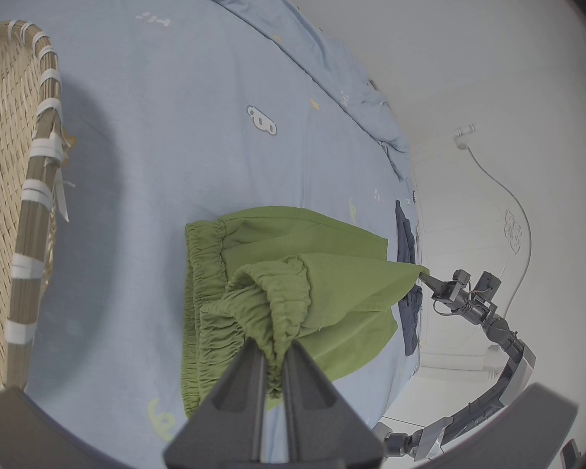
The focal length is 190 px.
Input: Of point (x=258, y=111) and point (x=108, y=262), which sits deeper in the scene?
Output: Point (x=258, y=111) is the farther one.
Input: How far away from the viewer does point (x=440, y=272) sit, in cm?
Output: Somewhere near 88.3 cm.
Input: how far is point (x=372, y=212) from point (x=440, y=272) in real life
(Unit: cm)
Output: approx 77.7 cm
Input: Need the camera-distance difference: point (x=372, y=212) minus point (x=348, y=185). (Unit: cm)
Output: by 8.3 cm
Input: Depth comparison between point (x=342, y=129) and point (x=164, y=401): which is farther?
Output: I'd go with point (x=342, y=129).
